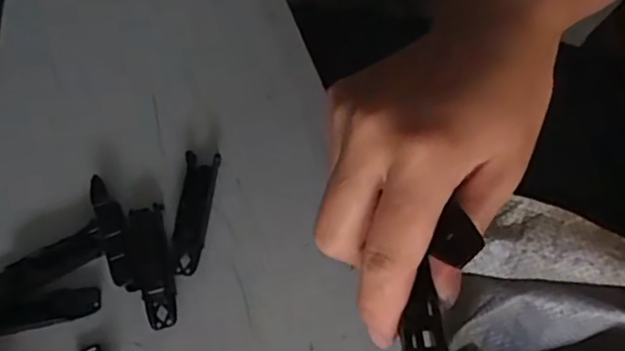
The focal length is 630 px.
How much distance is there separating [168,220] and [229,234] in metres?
0.033

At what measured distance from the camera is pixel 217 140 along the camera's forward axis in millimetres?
351

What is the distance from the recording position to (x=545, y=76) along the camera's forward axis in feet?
0.782

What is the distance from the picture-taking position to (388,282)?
21.2 centimetres

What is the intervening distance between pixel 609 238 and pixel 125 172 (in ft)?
0.973

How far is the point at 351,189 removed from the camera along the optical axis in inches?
8.70

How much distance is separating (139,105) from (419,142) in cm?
22.2

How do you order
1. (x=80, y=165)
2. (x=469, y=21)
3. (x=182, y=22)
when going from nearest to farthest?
(x=469, y=21) → (x=80, y=165) → (x=182, y=22)

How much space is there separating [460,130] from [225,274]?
155 millimetres

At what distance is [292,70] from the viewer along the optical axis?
0.355m

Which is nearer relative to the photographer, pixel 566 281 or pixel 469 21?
pixel 469 21

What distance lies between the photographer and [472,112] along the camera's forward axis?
21.3 cm

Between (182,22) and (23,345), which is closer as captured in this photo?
(23,345)

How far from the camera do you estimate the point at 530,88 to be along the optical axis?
0.233m

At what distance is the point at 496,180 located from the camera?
0.750 feet

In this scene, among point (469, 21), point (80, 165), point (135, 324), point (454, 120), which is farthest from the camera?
point (80, 165)

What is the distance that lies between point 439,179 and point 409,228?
0.019m

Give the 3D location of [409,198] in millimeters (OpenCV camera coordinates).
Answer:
(32, 8, 207)

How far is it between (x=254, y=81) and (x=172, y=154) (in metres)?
0.062

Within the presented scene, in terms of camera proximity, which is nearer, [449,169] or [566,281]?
[449,169]

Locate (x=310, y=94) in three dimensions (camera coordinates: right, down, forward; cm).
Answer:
(-0.1, -4.4, 34.0)

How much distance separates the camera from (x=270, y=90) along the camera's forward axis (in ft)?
1.161

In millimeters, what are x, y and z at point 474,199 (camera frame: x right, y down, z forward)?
(59, 9, 228)
